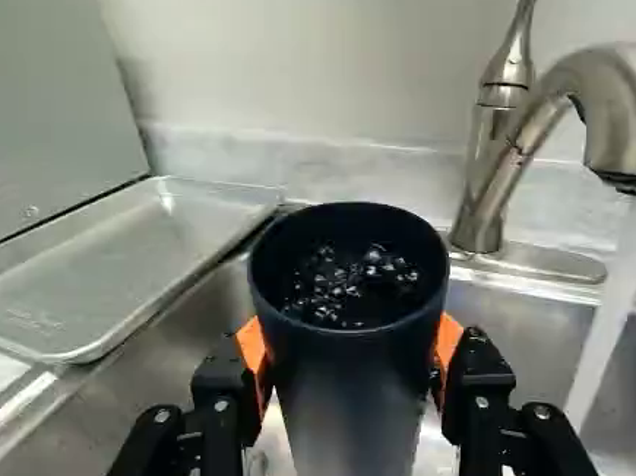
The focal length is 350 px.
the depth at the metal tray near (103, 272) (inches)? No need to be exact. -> It's 15 inches away.
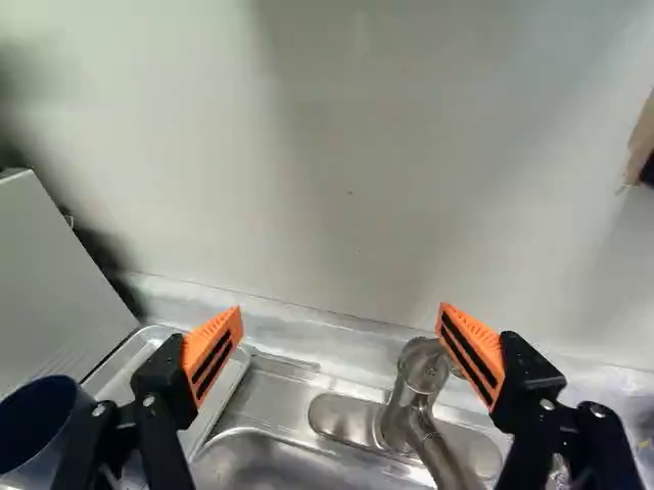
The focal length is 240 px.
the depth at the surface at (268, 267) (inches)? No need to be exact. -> It's 15 inches away.
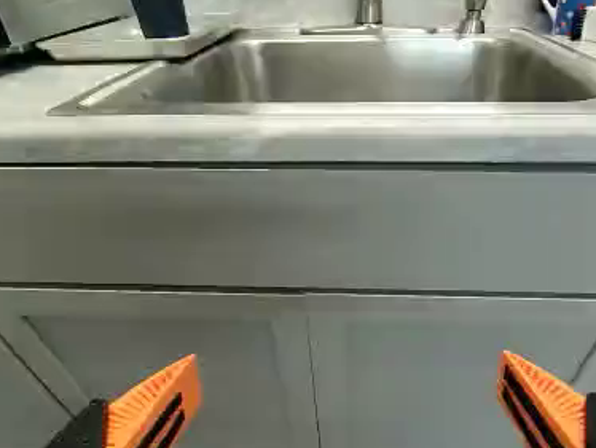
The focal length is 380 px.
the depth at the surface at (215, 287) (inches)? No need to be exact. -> It's 20 inches away.
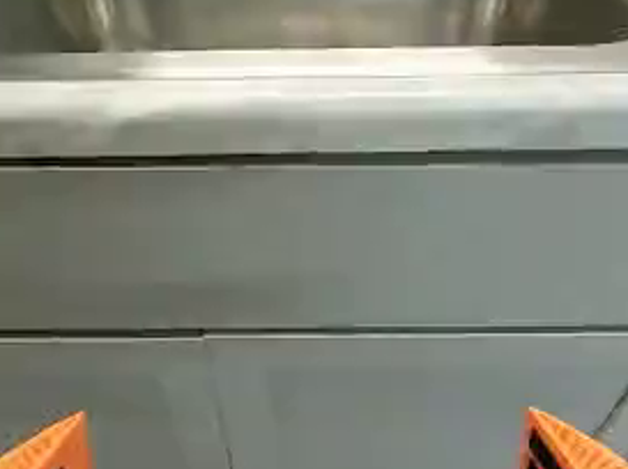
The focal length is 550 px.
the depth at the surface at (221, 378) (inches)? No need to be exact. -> It's 19 inches away.
